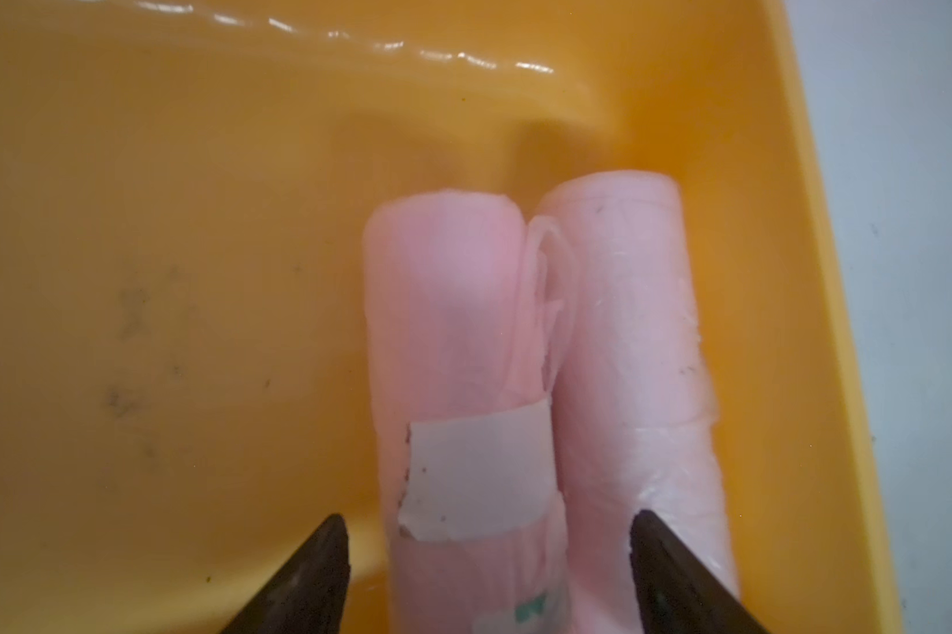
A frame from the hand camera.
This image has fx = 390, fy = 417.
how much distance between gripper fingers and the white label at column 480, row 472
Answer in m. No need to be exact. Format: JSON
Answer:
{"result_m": 0.02}
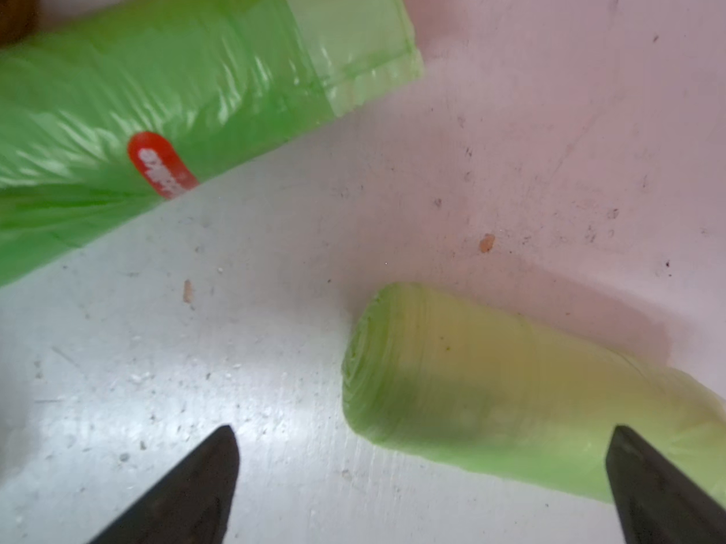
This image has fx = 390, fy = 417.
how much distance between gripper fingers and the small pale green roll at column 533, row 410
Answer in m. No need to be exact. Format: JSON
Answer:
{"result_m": 0.05}
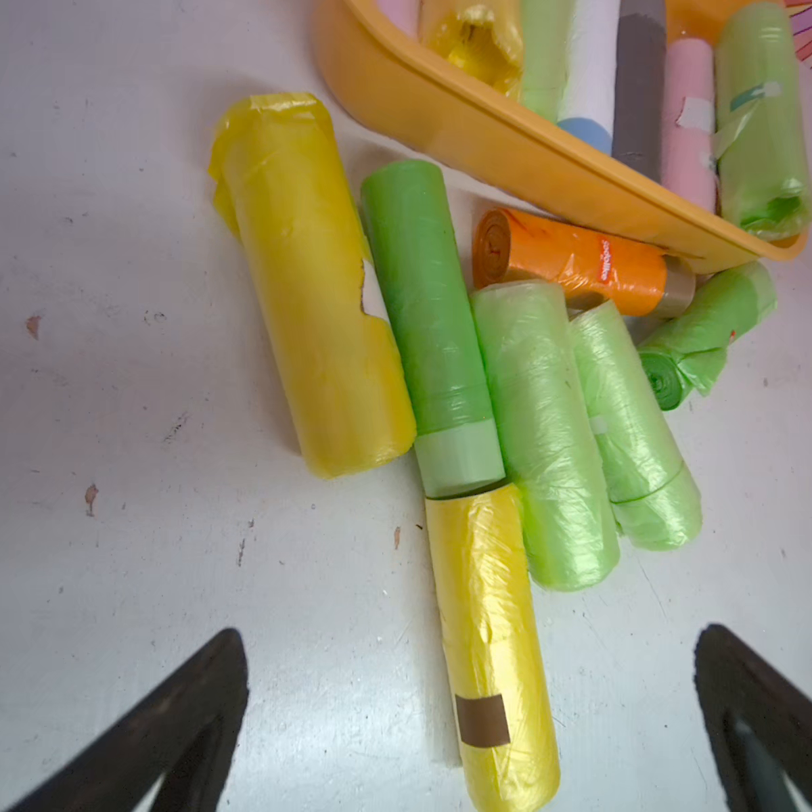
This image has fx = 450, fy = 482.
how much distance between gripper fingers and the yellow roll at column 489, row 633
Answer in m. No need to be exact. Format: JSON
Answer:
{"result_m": 0.11}
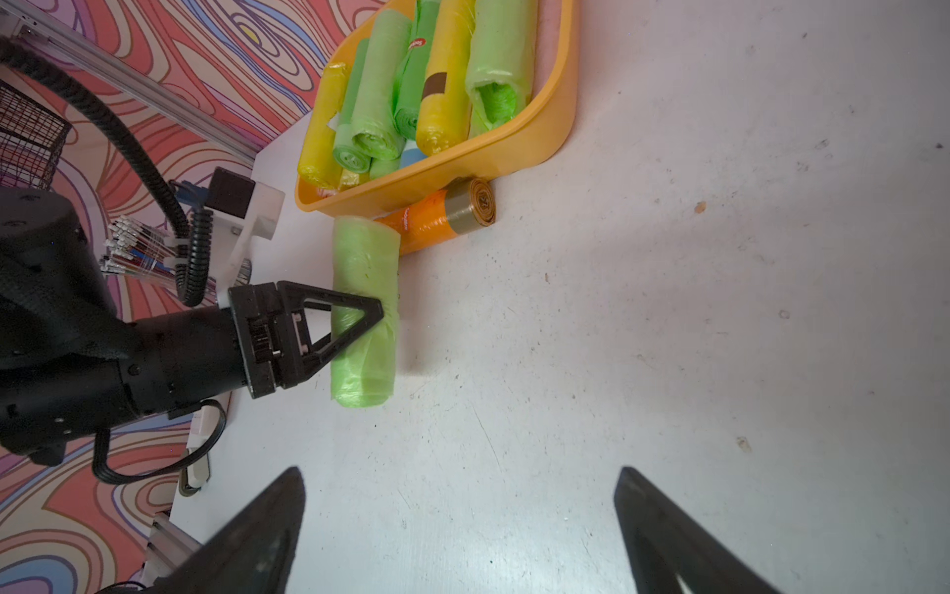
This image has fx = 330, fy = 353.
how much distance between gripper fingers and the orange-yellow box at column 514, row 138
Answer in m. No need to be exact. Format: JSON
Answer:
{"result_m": 0.24}
